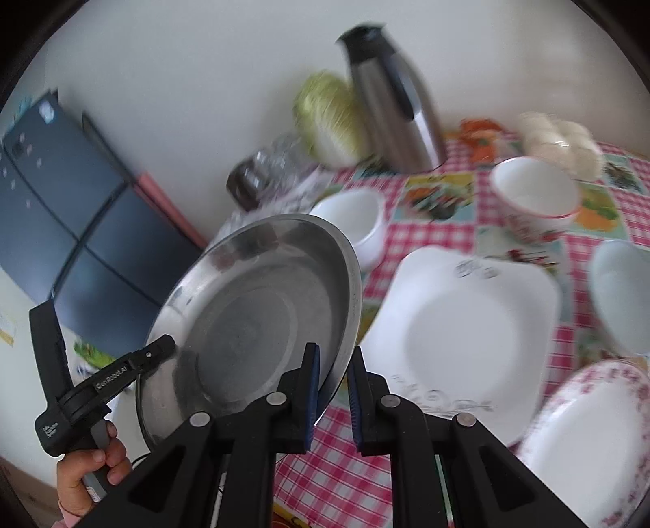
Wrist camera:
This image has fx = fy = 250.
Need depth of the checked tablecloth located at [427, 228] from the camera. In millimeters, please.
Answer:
Around 293 millimeters
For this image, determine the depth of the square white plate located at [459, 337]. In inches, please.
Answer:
Around 7.7 inches
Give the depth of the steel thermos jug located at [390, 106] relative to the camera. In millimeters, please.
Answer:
Around 293 millimeters
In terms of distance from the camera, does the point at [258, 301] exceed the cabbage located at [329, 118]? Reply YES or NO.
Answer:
NO
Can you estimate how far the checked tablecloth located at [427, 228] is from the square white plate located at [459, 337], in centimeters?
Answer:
Around 15.5 centimeters
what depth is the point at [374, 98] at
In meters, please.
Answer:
Around 0.296 meters
